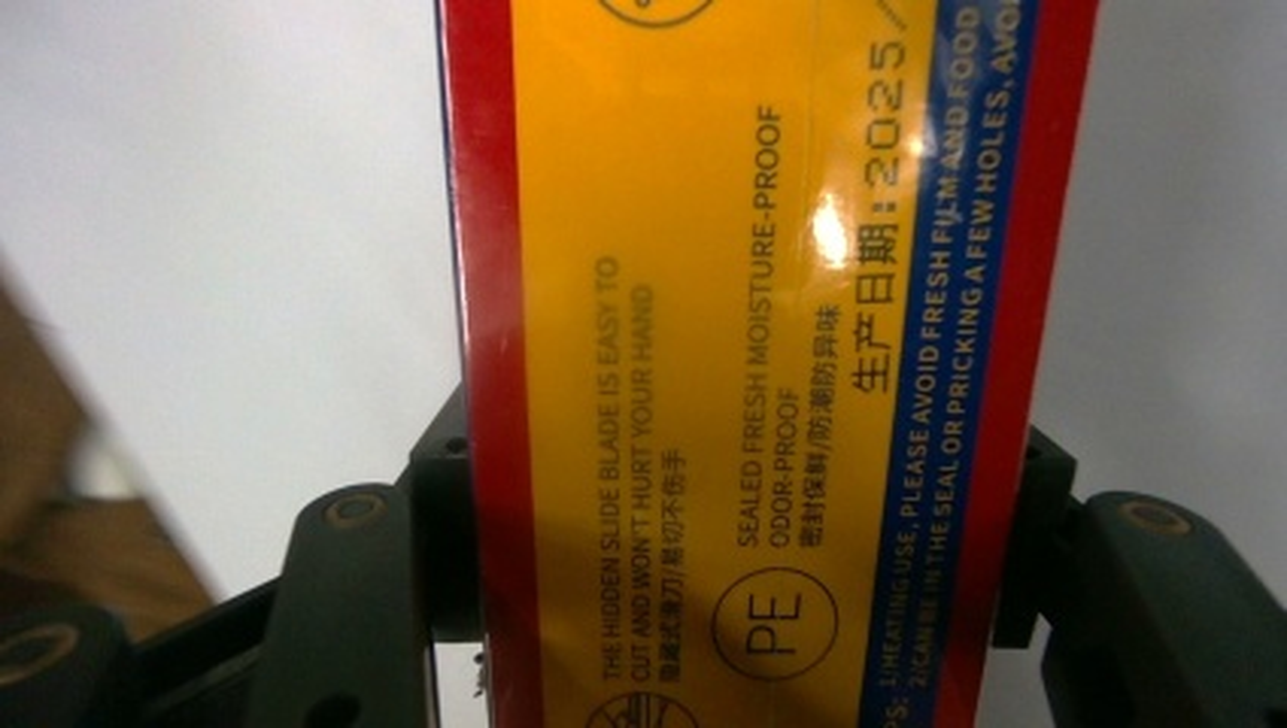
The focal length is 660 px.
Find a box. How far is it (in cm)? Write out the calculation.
Pixel: (763, 174)
Edges: (465, 364), (1033, 364)
Size in the image = 1033 − 465 = 568 px
Physical size ≈ 5.6 cm
Depth = focal length × physical size / size in the image = 660 × 5.6 / 568 = 6.5 cm
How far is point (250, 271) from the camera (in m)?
0.18
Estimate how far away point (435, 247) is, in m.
0.17
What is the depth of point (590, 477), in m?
0.07
